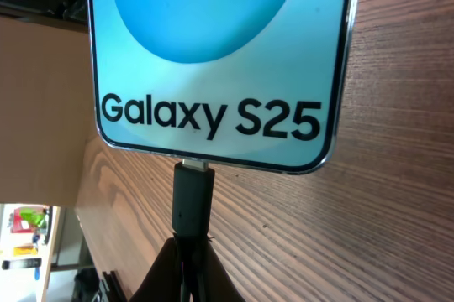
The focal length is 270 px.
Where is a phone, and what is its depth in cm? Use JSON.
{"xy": [219, 70], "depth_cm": 6.7}
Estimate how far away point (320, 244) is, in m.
0.157
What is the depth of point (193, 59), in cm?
7.0
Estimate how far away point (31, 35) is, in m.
0.577
